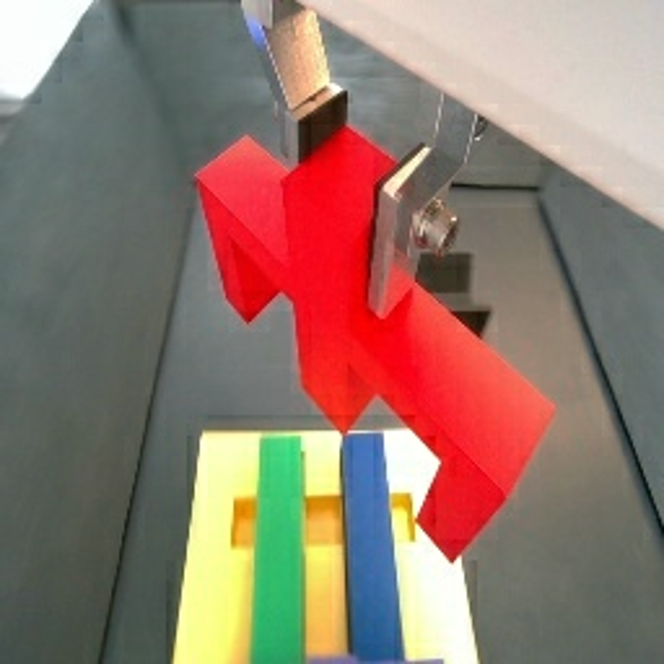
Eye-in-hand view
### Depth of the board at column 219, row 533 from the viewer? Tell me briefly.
The camera sees the board at column 219, row 533 at a depth of 0.346 metres.

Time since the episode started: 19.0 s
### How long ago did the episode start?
19.0 s

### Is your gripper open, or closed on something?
Closed on a red piece

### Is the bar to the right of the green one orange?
No, the bar to the right of the green one is blue.

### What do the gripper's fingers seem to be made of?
Mostly metal

